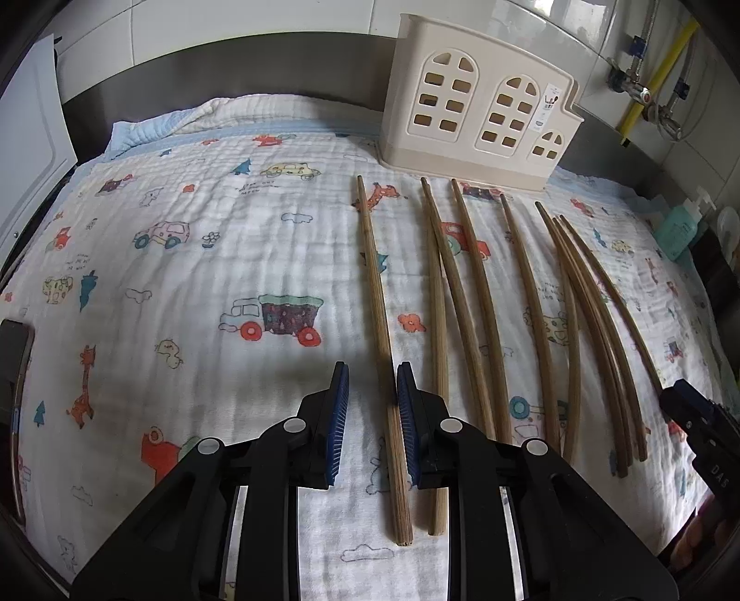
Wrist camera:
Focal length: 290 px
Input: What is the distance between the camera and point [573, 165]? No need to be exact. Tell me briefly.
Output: The range from the camera to point [573, 165] is 14 inches.
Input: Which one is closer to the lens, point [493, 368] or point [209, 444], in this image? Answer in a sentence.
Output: The nearer to the camera, of point [493, 368] and point [209, 444], is point [209, 444].
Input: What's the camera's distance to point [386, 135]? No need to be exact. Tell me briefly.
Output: The camera depth at point [386, 135] is 9 inches.
